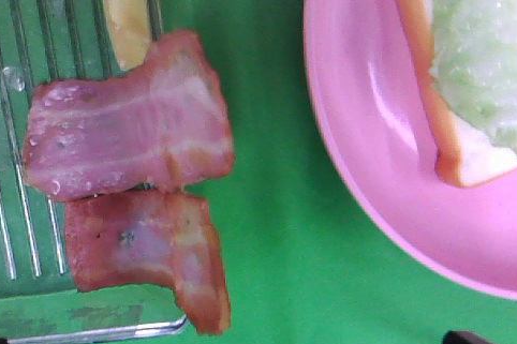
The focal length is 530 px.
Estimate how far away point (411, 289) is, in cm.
24.7
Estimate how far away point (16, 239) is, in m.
0.236
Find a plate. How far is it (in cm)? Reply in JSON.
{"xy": [497, 236], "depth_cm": 23.3}
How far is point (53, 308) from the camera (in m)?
0.243
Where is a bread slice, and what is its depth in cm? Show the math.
Location: (468, 161)
Opposite edges: (405, 34), (487, 181)
Span in the image = sqrt((487 - 405)**2 + (181 - 34)**2) = 168 px
Real span ~ 6.8 cm
Distance = focal length * real span / span in the image = 530 * 6.8 / 168 = 21.5 cm
